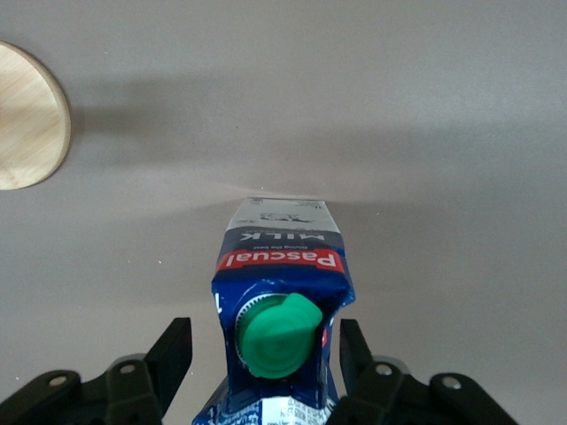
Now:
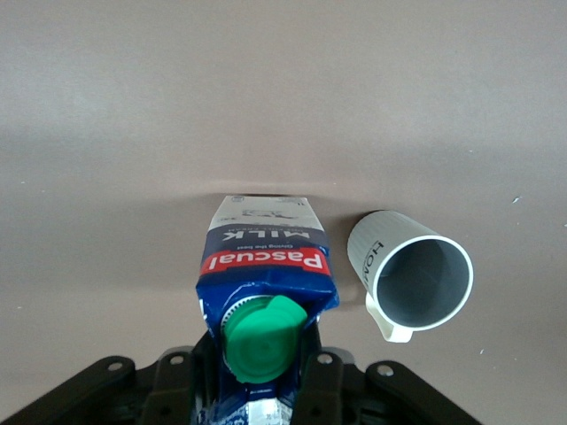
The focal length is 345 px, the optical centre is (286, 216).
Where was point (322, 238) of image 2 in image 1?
moved
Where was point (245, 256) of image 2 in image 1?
moved
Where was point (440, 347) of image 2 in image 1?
out of view
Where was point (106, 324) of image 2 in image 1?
[421, 340]
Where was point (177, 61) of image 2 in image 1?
[527, 69]
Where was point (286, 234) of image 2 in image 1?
moved
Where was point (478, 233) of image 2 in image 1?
out of view
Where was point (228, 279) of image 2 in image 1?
moved
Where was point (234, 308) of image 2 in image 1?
moved
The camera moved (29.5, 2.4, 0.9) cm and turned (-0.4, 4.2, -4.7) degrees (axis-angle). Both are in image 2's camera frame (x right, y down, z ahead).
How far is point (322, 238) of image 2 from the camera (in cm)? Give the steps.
In image 1: it moved, so can't triangulate
Depth: about 19.5 cm
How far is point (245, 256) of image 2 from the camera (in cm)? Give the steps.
In image 1: it moved, so can't triangulate
Depth: about 16.1 cm
